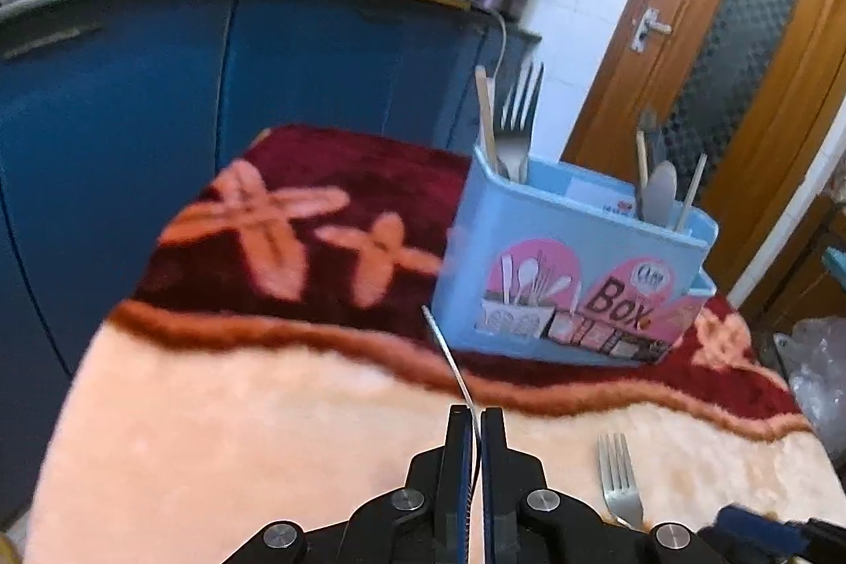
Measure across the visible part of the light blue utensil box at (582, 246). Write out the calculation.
Real size ≈ 12.8 cm
Opposite edges: (561, 362), (597, 173)
Size in the image = √((597 - 561)² + (362 - 173)²) = 192 px
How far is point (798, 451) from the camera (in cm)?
27.6
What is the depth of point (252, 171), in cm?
32.0
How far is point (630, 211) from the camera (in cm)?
27.1
